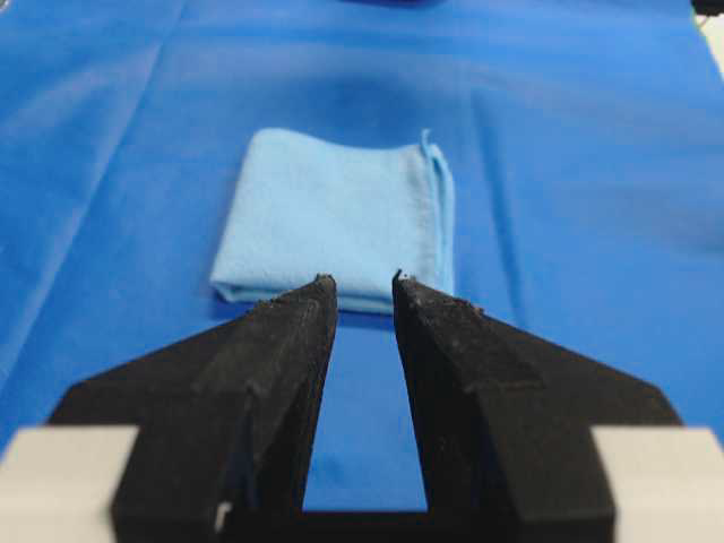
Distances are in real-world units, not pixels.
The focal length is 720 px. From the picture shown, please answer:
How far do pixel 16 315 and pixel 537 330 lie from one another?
12.29 inches

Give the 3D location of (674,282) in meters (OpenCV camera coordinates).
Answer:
(0.214, 0.010, 0.472)

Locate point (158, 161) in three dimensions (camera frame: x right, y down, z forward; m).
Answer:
(-0.141, -0.079, 0.534)

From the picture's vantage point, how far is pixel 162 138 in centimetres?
55.4

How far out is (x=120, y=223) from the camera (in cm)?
48.5

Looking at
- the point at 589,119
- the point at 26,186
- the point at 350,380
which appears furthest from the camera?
the point at 589,119

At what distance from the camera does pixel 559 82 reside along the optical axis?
2.112ft

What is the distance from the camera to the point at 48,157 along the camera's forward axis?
1.741 feet

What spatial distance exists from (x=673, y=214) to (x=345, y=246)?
247mm

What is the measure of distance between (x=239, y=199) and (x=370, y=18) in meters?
0.323

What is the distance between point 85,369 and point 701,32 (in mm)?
676

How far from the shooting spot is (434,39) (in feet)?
2.260

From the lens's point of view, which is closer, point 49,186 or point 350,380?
point 350,380

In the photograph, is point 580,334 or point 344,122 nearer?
point 580,334

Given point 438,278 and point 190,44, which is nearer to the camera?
point 438,278

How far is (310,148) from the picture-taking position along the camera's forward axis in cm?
52.3

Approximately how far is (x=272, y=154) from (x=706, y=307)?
30.6cm

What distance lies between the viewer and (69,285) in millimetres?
444

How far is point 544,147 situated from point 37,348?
39.6 centimetres

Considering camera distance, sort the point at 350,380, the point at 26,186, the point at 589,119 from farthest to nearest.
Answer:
the point at 589,119 → the point at 26,186 → the point at 350,380

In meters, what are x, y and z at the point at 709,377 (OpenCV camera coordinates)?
(0.211, 0.065, 0.419)

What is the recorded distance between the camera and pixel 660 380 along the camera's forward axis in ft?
1.364

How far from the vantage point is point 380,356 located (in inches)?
16.50
